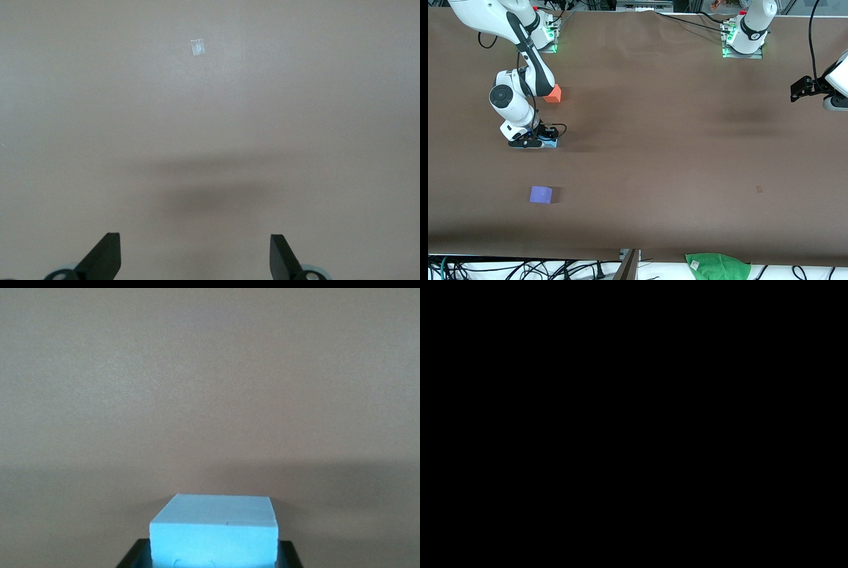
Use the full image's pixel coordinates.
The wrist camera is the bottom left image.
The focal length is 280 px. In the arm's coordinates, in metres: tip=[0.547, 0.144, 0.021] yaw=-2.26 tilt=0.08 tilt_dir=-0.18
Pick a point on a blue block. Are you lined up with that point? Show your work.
Blue block: at (213, 547)
Spot straight below the gripper: (216, 552)
Error right in the image ≈ 0.001 m
Error up in the image ≈ 0.015 m
Image right, in the arm's axes = (cos(yaw), sin(yaw)) = (cos(-2.26), sin(-2.26)) = (-0.636, -0.772)
Image up, in the arm's axes = (-sin(yaw), cos(yaw)) = (0.772, -0.636)
Move = error right · image right + error up · image up = 0.001 · (-0.636, -0.772) + 0.015 · (0.772, -0.636) = (0.011, -0.010) m
New position = tip + move = (0.547, 0.144) + (0.011, -0.010) = (0.558, 0.134) m
Length of the move = √(0.011² + (-0.010)²) = 0.015 m
Lined up (within 0.02 m)? 0.015 < 0.02, so yes
